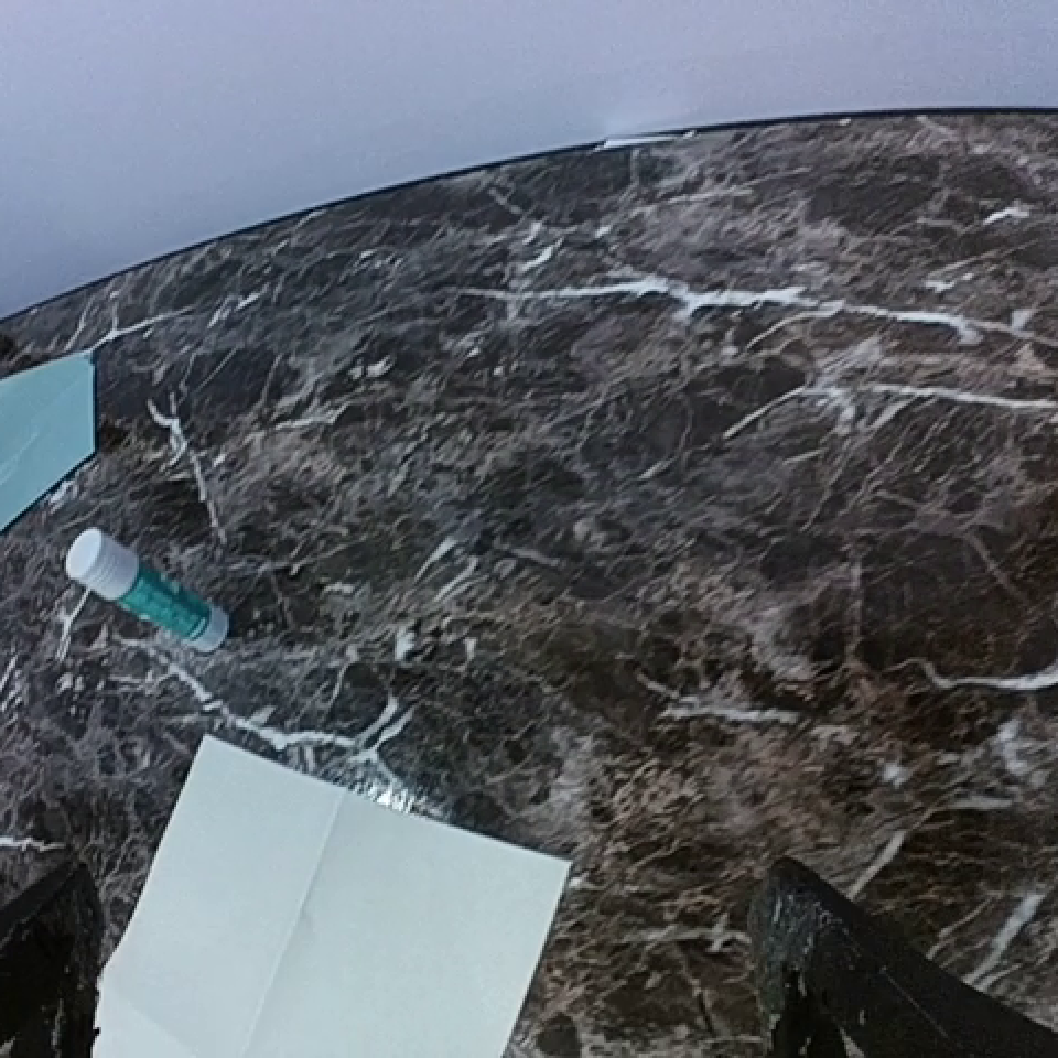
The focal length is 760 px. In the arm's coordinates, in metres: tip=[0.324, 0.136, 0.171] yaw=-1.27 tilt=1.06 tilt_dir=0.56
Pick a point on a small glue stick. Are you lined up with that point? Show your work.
Small glue stick: pixel (100, 563)
Spot straight below the gripper: (635, 928)
Error right in the image ≈ -0.187 m
Error up in the image ≈ 0.141 m
Image right, in the arm's axes = (cos(yaw), sin(yaw)) = (cos(-1.27), sin(-1.27)) = (0.296, -0.955)
Image up, in the arm's axes = (-sin(yaw), cos(yaw)) = (0.955, 0.296)
Move = error right × image right + error up × image up = -0.187 × (0.296, -0.955) + 0.141 × (0.955, 0.296) = (0.079, 0.220) m
Goal = tip + move = (0.324, 0.136) + (0.079, 0.220) = (0.403, 0.356) m
Length of the move = √(0.079² + 0.220²) = 0.234 m
Lined up (within 0.02 m)? 0.234 ≥ 0.02, so no
